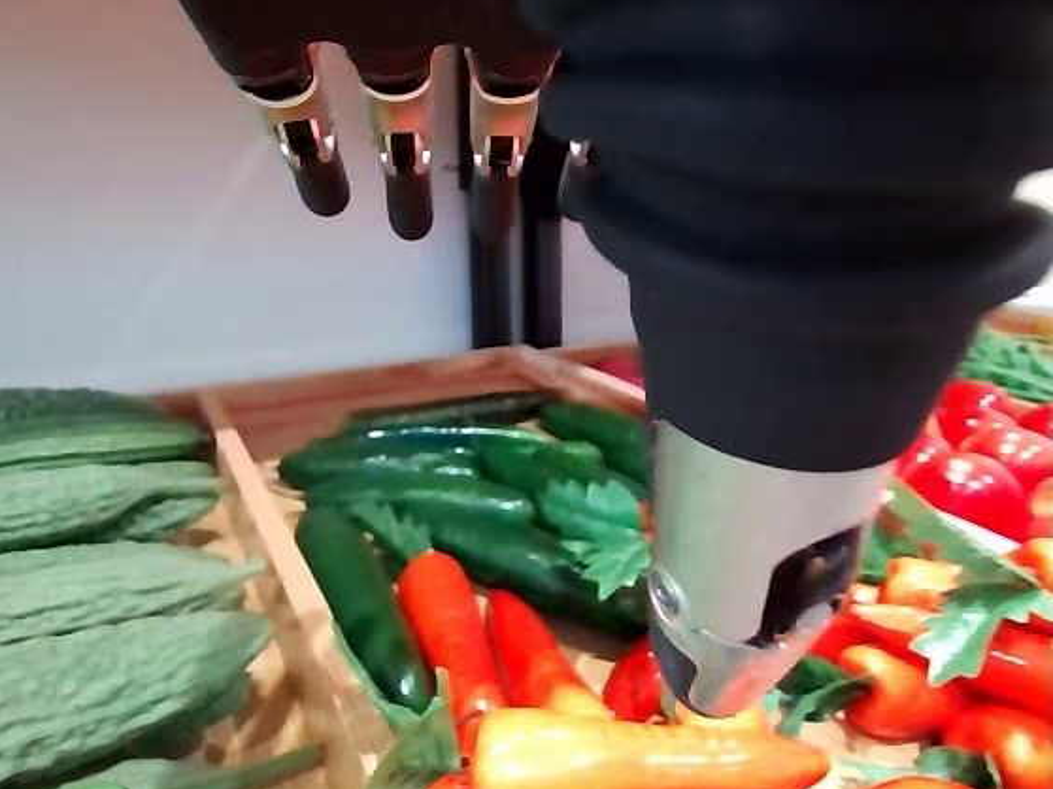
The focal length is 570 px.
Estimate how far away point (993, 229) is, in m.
0.06
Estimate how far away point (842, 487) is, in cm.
8.2
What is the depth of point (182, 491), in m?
0.37
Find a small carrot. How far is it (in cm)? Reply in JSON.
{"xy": [438, 603], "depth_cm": 31.2}
